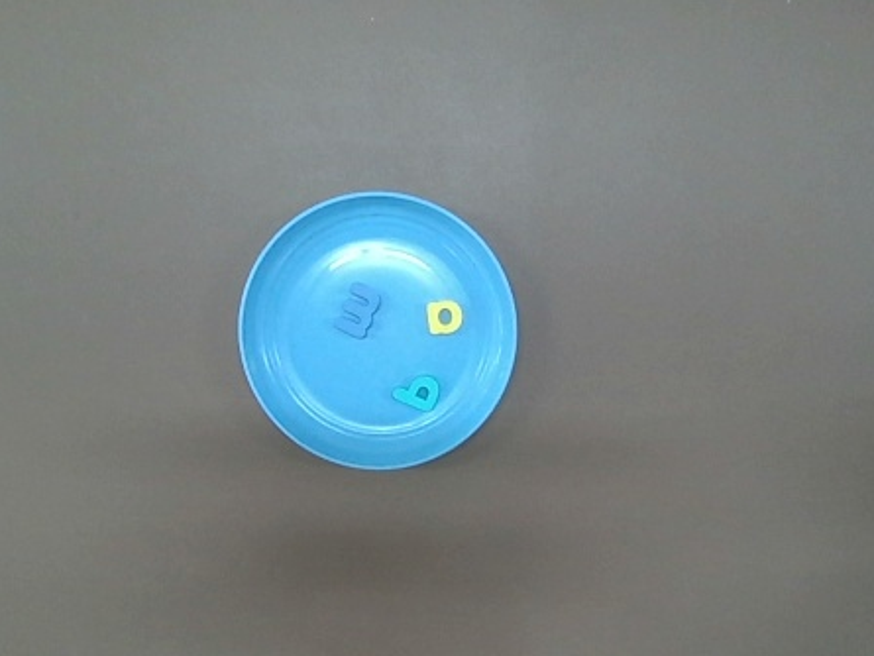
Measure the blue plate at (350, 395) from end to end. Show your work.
Real size ≈ 19.8 cm
Endpoints: (238, 331), (517, 331)
Size in pixels = 517 − 238 = 279 px
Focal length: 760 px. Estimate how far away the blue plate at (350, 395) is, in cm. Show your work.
Distance = focal length × real size ÷ size in pixels = 760 × 19.8 ÷ 279 = 53.9 cm
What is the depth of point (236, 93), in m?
0.53
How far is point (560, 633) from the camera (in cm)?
60.7
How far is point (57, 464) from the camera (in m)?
0.58
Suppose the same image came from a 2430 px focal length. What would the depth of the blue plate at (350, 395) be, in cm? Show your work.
Distance = focal length × real size ÷ size in pixels = 2430 × 19.8 ÷ 279 = 172.5 cm
